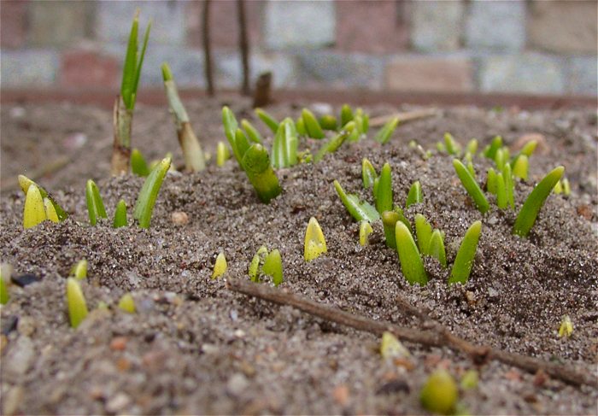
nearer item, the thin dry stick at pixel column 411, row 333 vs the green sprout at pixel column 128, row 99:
thin dry stick
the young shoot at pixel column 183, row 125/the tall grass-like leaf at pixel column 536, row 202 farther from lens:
young shoot
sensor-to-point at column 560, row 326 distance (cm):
56.5
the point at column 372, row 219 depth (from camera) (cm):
62.0
